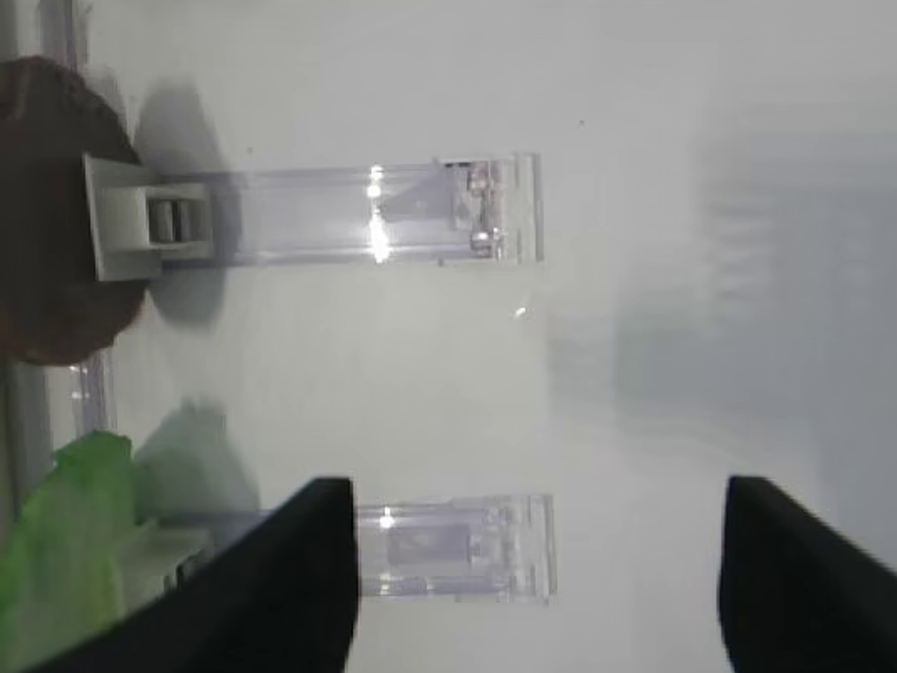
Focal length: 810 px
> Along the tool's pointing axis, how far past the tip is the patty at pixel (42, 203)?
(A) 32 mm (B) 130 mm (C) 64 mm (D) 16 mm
(B)
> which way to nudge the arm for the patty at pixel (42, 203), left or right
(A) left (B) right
(A)
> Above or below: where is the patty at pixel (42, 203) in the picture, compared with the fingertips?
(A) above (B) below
(A)
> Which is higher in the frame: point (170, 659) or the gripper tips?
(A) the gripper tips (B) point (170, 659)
(A)
